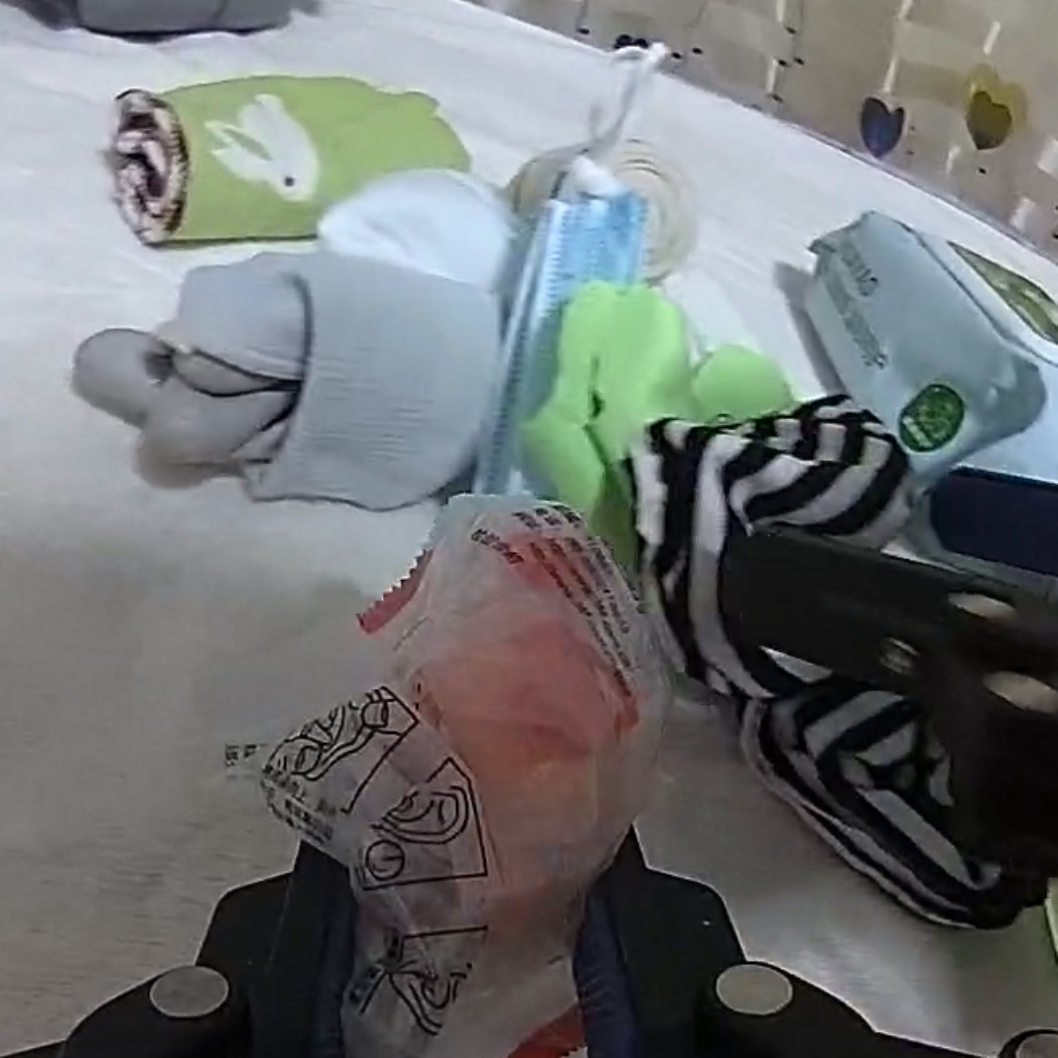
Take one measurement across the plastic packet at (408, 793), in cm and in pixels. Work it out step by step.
Actual span ~ 3.7 cm
Opposite edges: (269, 752), (613, 853)
Span in pixels = sqrt((613 - 269)**2 + (853 - 752)**2) = 359 px
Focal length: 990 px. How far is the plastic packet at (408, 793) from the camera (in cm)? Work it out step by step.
Distance = focal length * actual span / span in pixels = 990 * 3.7 / 359 = 10.2 cm
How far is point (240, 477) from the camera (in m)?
0.214
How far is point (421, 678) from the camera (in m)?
0.100
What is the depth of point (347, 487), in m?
0.208
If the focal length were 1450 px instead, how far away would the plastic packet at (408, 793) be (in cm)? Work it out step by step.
Distance = focal length * actual span / span in pixels = 1450 * 3.7 / 359 = 14.9 cm
